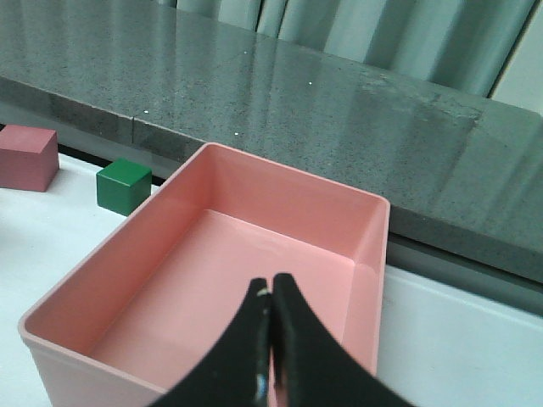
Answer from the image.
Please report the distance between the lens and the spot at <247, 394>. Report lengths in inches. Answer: The camera is 2.5 inches from the spot at <247, 394>.
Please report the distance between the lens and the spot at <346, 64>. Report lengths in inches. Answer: The camera is 40.1 inches from the spot at <346, 64>.
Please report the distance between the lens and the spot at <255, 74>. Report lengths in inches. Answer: The camera is 32.1 inches from the spot at <255, 74>.
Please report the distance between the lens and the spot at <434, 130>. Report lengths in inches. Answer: The camera is 30.3 inches from the spot at <434, 130>.
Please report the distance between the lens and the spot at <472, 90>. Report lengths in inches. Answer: The camera is 41.4 inches from the spot at <472, 90>.
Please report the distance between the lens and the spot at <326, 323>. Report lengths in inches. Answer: The camera is 18.0 inches from the spot at <326, 323>.
